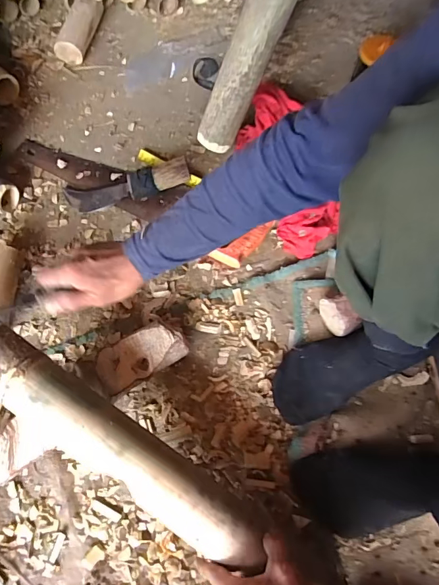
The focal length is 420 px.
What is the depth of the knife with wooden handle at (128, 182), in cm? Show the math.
Opposite edges: (68, 202), (189, 170)
Actual size ≈ 23.0 cm
Size in the image = √((189 - 68)² + (202 - 170)²) = 125 px
Depth = focal length × actual size / size in the image = 420 × 23.0 / 125 = 77.3 cm
